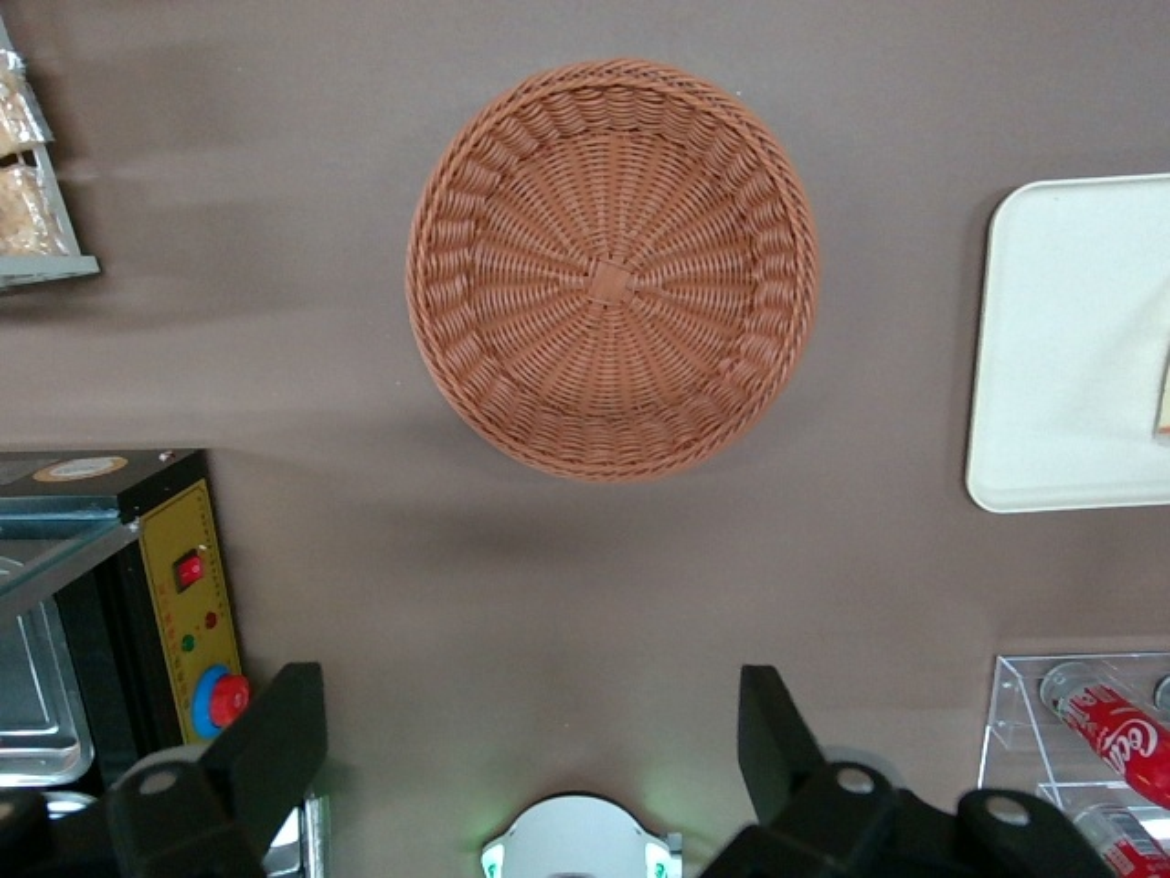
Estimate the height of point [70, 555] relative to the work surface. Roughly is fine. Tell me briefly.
It's 6 inches up.

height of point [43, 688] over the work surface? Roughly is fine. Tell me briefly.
Its height is 5 inches.

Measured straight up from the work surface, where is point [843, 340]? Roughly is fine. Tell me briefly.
It's 0 inches up.

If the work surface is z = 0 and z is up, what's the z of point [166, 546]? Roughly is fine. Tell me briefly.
Its height is 3 inches.

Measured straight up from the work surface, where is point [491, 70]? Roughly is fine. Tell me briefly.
Its height is 0 inches.

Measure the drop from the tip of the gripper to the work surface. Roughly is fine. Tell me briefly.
The tips are 17 inches up.

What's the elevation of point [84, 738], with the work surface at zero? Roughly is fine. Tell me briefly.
Its height is 5 inches.

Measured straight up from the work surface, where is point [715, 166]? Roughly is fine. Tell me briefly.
Its height is 1 inch.

